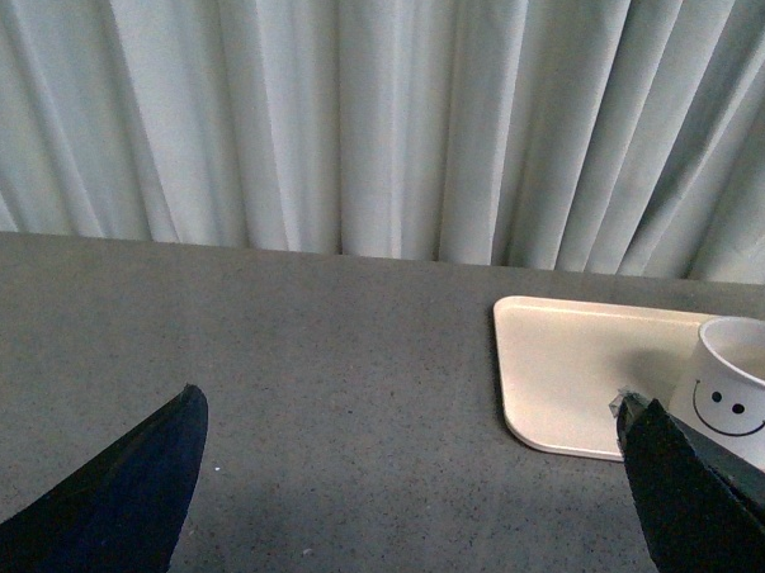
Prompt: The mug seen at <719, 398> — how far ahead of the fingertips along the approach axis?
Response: The forward offset of the mug seen at <719, 398> from the gripper's fingertips along the gripper's pointing direction is 8.2 inches.

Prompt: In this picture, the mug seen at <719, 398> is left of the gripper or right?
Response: Relative to the gripper, the mug seen at <719, 398> is on the right.

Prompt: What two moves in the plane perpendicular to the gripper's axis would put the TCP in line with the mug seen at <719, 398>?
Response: The sideways and vertical offset from the gripper's axis to the mug seen at <719, 398> is 10.1 inches to the right and 7.1 inches down.

